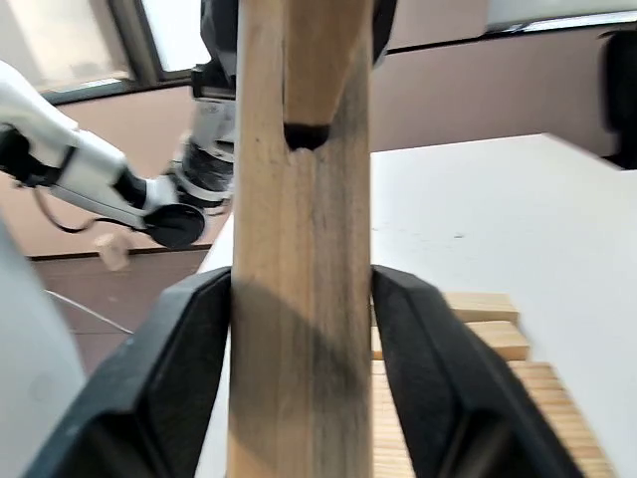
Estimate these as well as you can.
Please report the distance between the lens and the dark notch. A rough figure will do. As far as I can tell, the dark notch is 9 centimeters from the camera.
